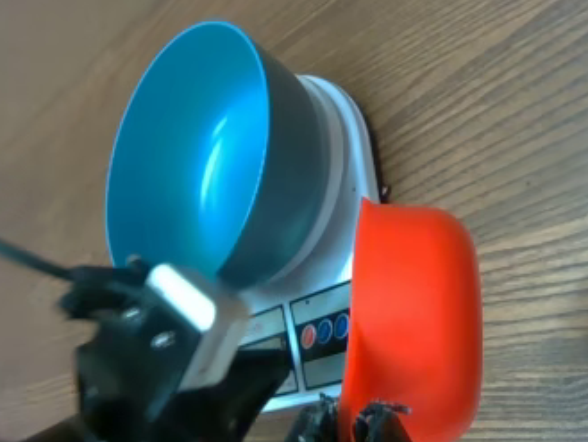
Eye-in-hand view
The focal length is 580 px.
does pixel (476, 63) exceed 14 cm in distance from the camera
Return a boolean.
True
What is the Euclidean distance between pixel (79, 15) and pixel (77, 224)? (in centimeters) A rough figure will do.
23 cm.
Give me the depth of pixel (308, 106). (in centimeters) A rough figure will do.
33 cm.
